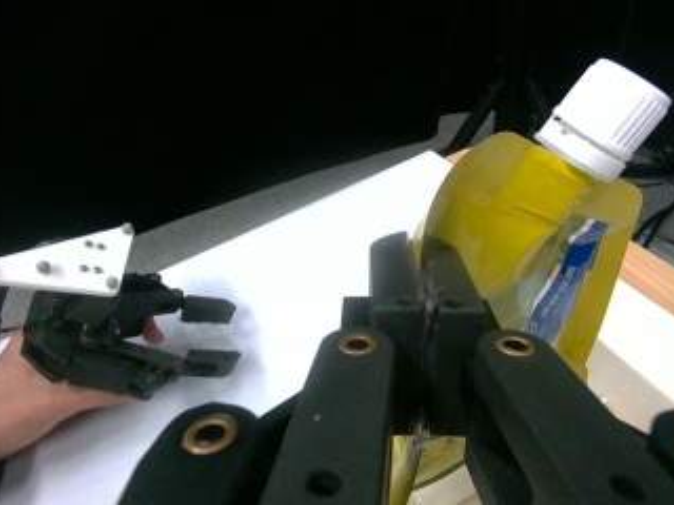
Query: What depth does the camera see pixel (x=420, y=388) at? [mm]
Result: It's 82 mm away.
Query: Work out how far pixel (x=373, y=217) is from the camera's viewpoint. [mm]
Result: I'd say 488 mm.
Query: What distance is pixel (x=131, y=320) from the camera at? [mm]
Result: Looks like 358 mm.
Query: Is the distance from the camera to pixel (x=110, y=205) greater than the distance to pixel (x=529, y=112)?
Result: no
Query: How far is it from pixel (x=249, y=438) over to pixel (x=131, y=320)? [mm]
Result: Best guess: 335 mm.
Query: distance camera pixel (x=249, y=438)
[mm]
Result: Somewhere near 57 mm.
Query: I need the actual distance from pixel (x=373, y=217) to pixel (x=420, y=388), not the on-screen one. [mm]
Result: Best guess: 411 mm.
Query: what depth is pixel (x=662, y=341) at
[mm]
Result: About 331 mm from the camera.
